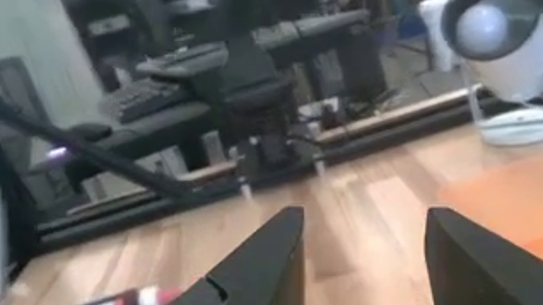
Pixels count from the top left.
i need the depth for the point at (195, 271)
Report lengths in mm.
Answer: roughly 592 mm
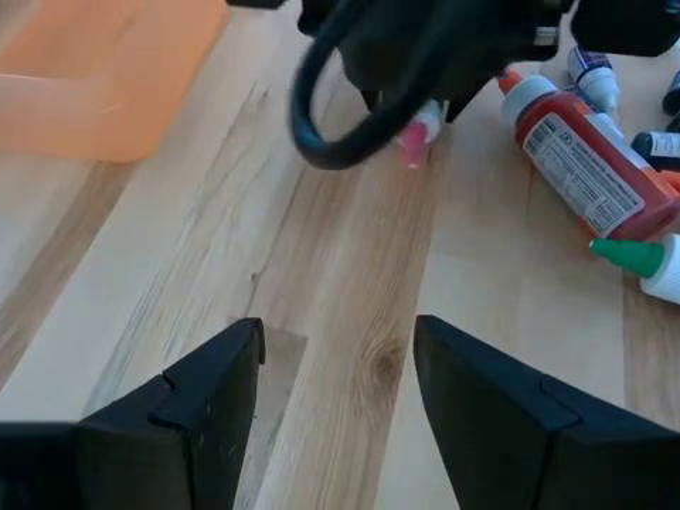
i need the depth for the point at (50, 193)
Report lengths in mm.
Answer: roughly 257 mm
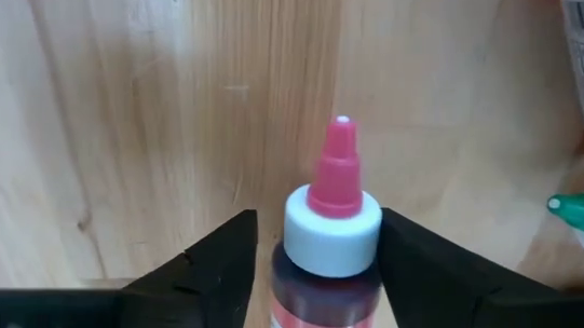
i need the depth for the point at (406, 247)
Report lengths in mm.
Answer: roughly 81 mm
